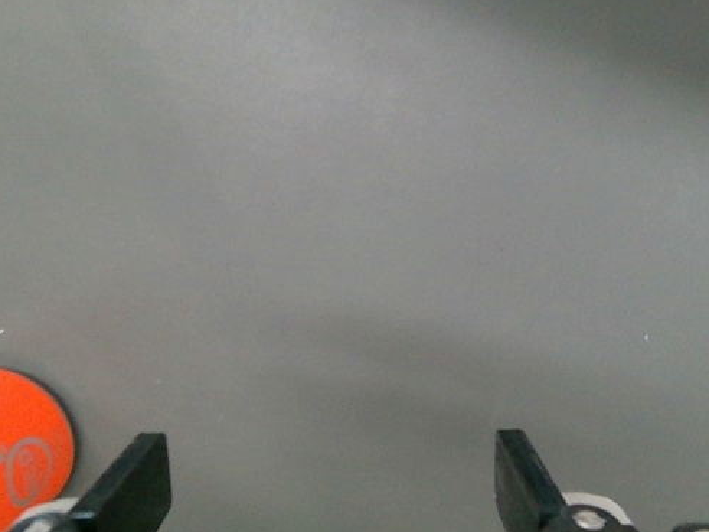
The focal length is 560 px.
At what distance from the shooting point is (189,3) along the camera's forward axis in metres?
0.570

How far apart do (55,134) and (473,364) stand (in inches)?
20.40

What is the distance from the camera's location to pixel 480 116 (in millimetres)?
577

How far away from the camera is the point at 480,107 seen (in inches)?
22.66

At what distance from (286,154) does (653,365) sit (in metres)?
0.468

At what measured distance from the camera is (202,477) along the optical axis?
26.12 inches

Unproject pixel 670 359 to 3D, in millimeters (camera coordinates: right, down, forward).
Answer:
(354, 105, 613)

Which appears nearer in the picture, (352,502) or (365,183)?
(365,183)

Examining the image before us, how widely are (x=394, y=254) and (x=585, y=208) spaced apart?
0.211 meters

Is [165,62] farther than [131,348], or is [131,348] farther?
[131,348]

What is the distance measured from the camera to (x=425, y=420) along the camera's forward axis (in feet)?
2.095

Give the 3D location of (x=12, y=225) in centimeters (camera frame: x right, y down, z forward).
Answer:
(-37.6, -4.5, 61.9)

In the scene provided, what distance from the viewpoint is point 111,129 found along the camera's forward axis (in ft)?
1.955

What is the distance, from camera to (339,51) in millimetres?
572

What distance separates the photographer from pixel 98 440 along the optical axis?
661mm

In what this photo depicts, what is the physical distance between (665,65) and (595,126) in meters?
0.092

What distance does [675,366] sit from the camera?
0.615 meters

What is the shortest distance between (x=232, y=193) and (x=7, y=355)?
12.76 inches

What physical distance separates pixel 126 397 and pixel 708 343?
2.168ft

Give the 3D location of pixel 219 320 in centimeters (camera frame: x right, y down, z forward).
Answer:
(-15.0, 6.1, 62.8)

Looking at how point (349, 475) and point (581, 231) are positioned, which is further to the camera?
point (349, 475)
